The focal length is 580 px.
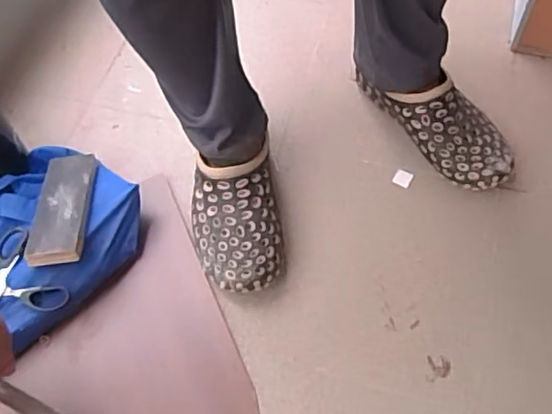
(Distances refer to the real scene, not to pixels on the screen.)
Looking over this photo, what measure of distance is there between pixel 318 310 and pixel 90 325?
0.910 ft

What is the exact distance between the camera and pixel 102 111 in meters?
0.878

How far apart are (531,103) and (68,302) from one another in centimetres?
69.6

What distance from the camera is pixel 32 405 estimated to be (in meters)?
0.618

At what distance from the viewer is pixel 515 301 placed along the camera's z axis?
69.3cm

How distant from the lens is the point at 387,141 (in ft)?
2.723

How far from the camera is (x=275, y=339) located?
0.687 meters

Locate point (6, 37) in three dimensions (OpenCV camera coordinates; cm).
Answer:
(-40.6, -25.5, 87.9)

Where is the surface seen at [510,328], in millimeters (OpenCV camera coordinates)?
(273, 141, 678)

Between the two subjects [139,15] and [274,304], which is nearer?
[139,15]

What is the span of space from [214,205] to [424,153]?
0.961 ft

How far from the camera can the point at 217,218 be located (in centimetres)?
72.2

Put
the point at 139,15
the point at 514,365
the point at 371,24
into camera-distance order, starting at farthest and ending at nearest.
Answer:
the point at 371,24 → the point at 514,365 → the point at 139,15

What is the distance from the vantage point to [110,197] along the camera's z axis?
730 mm

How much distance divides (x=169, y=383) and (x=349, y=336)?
0.703ft

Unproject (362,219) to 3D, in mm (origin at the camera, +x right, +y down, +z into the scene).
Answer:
(113, 17, 764)

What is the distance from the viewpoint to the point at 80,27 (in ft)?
3.172

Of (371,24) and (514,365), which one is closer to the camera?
(514,365)

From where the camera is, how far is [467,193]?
30.22 inches

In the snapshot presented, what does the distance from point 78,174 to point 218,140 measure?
0.655 ft

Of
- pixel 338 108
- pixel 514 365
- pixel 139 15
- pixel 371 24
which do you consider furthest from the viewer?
pixel 338 108

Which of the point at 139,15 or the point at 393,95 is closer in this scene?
the point at 139,15

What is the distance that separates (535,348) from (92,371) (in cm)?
50.6
